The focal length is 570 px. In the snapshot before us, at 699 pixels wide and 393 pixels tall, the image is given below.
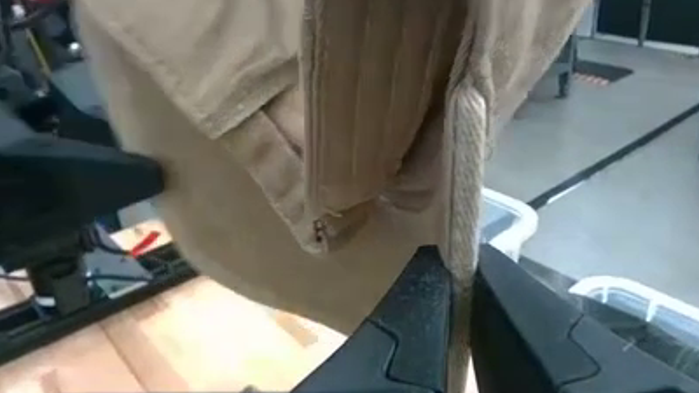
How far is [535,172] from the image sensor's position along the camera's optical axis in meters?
2.74

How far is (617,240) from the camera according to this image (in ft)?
7.20

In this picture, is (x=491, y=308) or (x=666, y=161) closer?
(x=491, y=308)

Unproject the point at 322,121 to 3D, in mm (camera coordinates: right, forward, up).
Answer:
(-6, 142, 19)

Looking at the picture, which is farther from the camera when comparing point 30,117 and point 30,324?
point 30,324

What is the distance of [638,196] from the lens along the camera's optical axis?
2466 mm

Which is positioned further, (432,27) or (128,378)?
(128,378)

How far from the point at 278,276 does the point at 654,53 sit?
16.741ft

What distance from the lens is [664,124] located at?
314.5 centimetres

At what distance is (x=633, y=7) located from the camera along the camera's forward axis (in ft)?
14.65

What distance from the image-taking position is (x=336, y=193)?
0.15 metres

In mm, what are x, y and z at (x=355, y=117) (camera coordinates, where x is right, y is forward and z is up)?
(2, 144, 20)

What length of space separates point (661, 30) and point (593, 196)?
2.72 meters

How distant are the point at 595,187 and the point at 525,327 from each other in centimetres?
274.5

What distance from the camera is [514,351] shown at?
0.234ft

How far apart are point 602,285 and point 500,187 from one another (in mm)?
2273

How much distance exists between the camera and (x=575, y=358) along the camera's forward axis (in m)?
0.06

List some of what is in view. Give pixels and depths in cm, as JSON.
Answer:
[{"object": "hat", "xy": [465, 199], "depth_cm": 9.4}]
